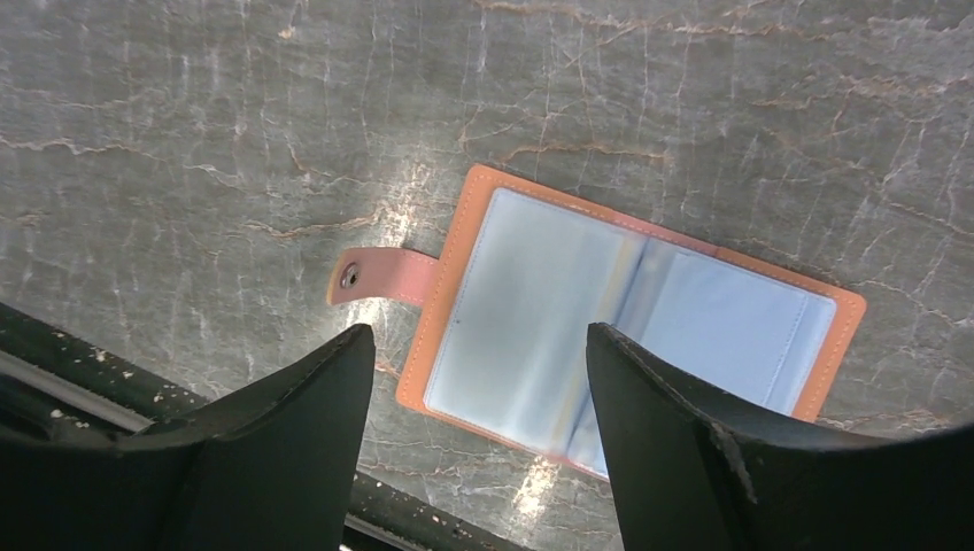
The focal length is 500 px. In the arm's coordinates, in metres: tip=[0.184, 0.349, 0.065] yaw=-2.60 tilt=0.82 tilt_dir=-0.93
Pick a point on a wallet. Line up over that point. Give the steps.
Wallet: pixel (553, 264)
Where the gripper would land: (494, 312)
Error right in the image: about 0.023 m
Error up in the image: about 0.019 m
Image right, in the arm's axes = (cos(yaw), sin(yaw)) = (cos(-2.60), sin(-2.60)) = (-0.857, -0.516)
Image up, in the arm's axes = (-sin(yaw), cos(yaw)) = (0.516, -0.857)
Move = error right * image right + error up * image up = 0.023 * (-0.857, -0.516) + 0.019 * (0.516, -0.857) = (-0.010, -0.028) m
Target = tip + move = (0.184, 0.349) + (-0.010, -0.028) = (0.174, 0.321) m
Distance to move = sqrt((-0.010)^2 + (-0.028)^2) = 0.030 m
Already lined up (within 0.02 m)? 0.030 >= 0.02, so no
